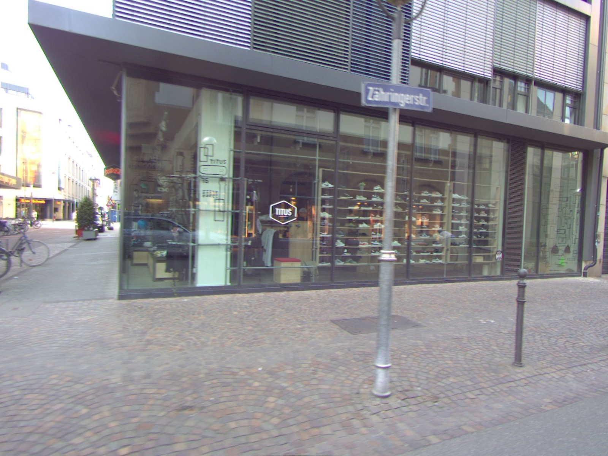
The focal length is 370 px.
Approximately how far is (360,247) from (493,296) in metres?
3.53

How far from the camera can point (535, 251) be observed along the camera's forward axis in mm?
10838

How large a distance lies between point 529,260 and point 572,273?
1.83 m

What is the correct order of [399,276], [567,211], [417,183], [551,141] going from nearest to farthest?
[399,276] < [551,141] < [567,211] < [417,183]

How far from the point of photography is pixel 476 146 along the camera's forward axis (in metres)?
10.3

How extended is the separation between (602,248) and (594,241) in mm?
1224

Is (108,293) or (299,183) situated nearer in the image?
(108,293)

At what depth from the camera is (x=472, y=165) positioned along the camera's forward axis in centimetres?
1114

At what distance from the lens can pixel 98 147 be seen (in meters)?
15.3

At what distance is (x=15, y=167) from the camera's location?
56302mm

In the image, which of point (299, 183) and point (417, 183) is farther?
point (299, 183)

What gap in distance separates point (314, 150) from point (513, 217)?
6.53m

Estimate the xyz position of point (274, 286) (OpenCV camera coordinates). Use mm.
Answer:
(-584, 1114, 7379)

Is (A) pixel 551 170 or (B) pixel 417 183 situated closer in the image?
(A) pixel 551 170

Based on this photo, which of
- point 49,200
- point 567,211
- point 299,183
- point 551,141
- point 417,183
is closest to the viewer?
point 551,141

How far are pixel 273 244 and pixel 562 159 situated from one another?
9619mm

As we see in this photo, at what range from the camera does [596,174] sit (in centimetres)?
1164

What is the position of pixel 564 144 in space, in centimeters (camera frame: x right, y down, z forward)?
(792, -242, 1149)

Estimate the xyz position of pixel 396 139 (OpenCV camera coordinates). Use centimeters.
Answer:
(81, -75, 330)

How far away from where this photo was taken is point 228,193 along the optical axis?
7.43 metres

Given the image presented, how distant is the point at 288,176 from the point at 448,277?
12393mm

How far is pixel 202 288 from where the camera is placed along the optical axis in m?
6.87

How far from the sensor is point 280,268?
7846mm
